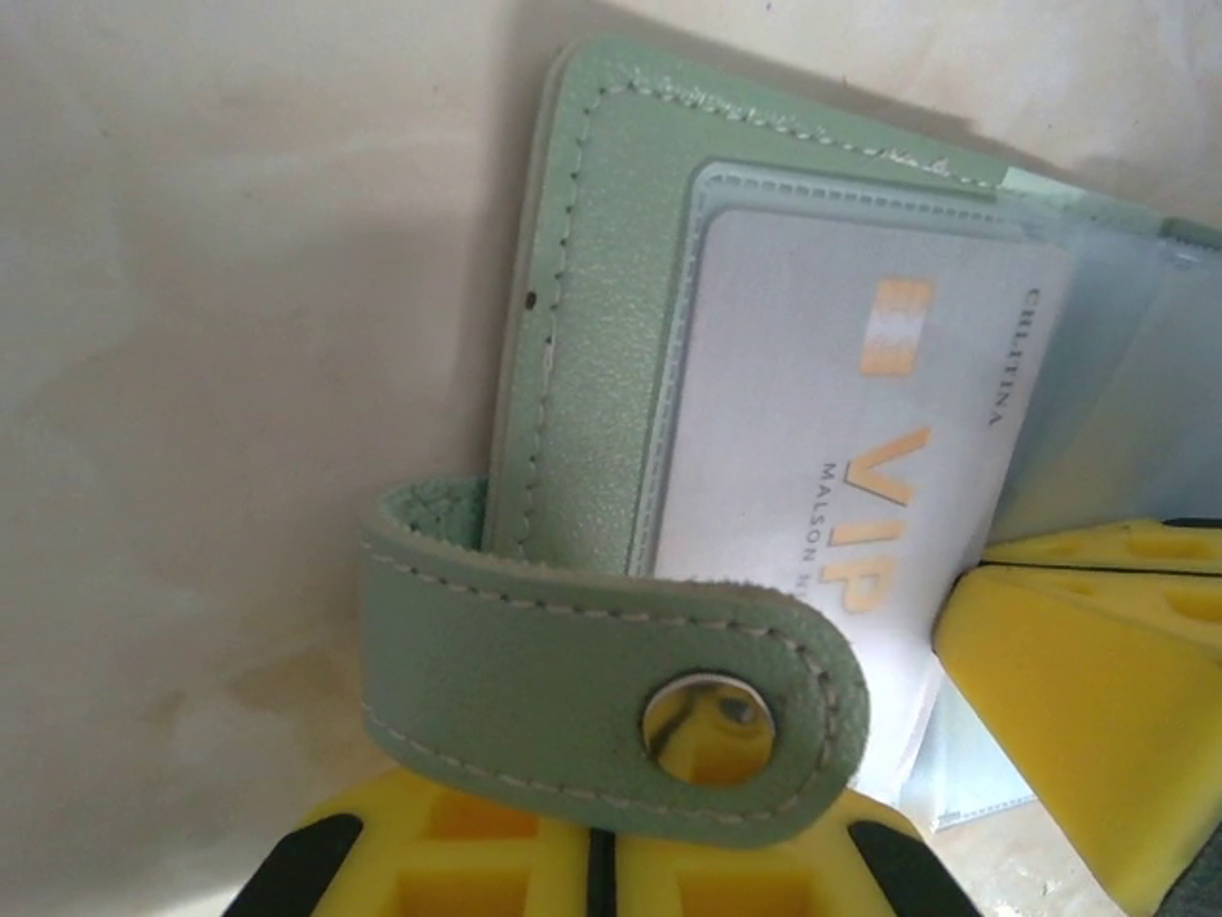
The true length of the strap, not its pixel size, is 4.0 centimetres.
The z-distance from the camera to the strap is 5.4 centimetres.
